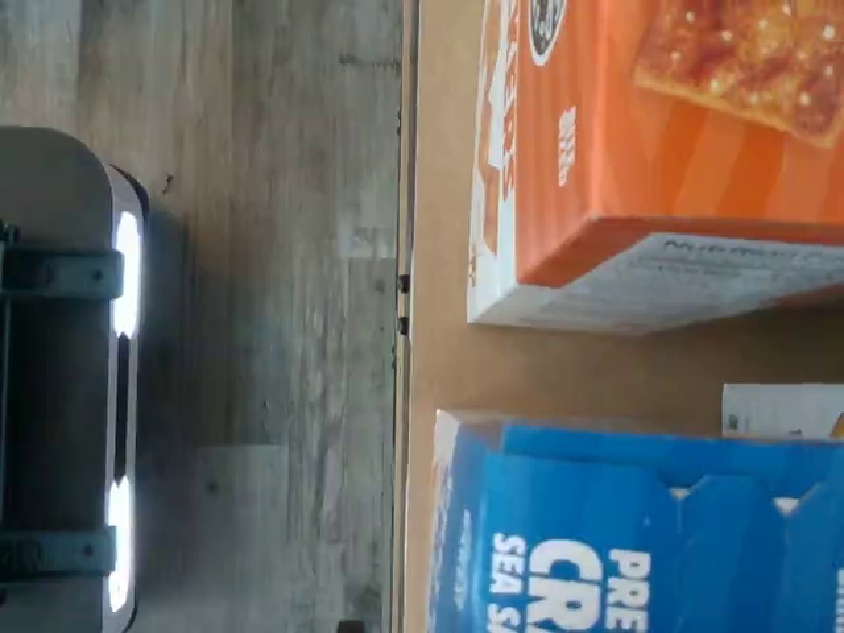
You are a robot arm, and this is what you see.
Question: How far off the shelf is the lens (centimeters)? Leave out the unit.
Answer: 32.8

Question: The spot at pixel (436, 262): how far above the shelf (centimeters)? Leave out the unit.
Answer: 0.0

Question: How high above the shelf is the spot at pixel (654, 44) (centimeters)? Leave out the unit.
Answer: 20.8

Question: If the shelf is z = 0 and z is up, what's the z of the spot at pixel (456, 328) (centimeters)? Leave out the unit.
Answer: 0.0

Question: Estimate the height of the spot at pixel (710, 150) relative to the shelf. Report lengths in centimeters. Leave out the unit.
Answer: 20.9

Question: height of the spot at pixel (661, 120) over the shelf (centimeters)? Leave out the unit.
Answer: 20.8

